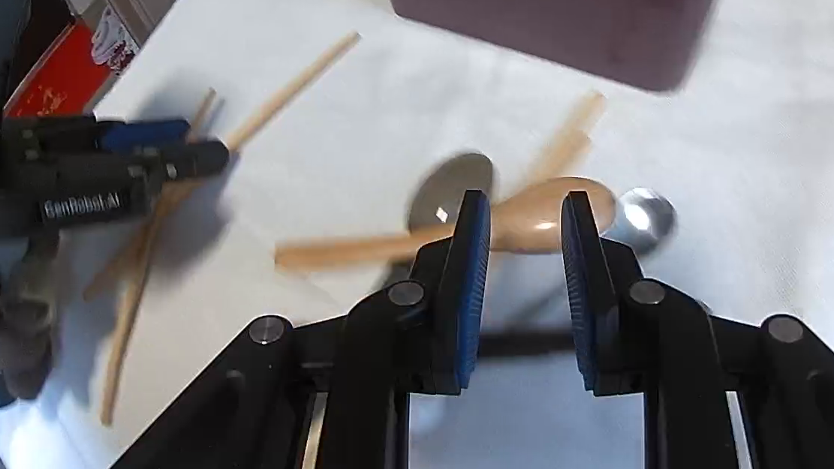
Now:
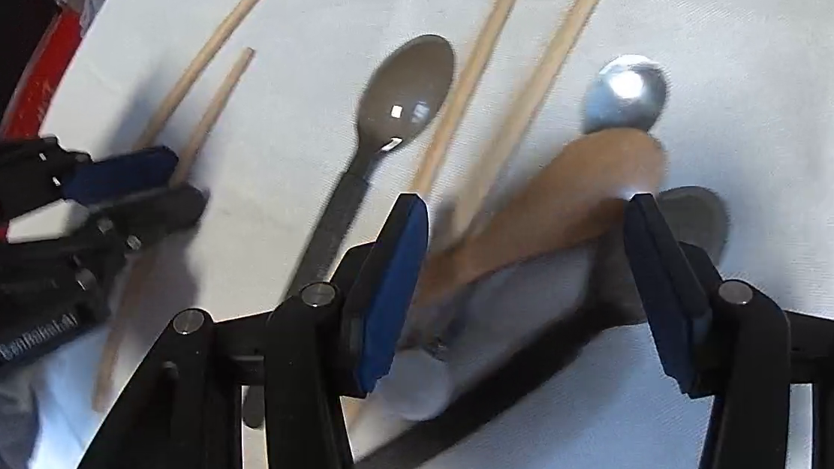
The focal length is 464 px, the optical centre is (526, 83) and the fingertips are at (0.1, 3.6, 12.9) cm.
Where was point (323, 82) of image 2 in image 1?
[372, 179]
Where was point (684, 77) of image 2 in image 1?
[689, 211]
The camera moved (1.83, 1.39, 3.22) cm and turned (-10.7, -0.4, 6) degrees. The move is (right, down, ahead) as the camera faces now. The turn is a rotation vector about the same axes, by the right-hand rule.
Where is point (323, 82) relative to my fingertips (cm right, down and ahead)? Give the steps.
In image 1: (372, 179)
Lens distortion: too large to triangulate
Depth by eye ≈ 18.8 cm
Right of the camera ≈ -8.8 cm
Down from the camera ≈ 0.0 cm
Offset = (right, down, depth) - fingertips = (-8.8, 0.0, 18.8) - (0.1, 3.6, 12.9) = (-8.9, -3.6, 5.9) cm
Is that point where the fingertips would close? no
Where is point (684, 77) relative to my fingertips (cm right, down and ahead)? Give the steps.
In image 1: (689, 211)
Lens distortion: too large to triangulate
Depth by eye ≈ 16.5 cm
Right of the camera ≈ 5.9 cm
Down from the camera ≈ -0.2 cm
Offset = (right, down, depth) - fingertips = (5.9, -0.2, 16.5) - (0.1, 3.6, 12.9) = (5.8, -3.8, 3.6) cm
Is that point where the fingertips would close? no
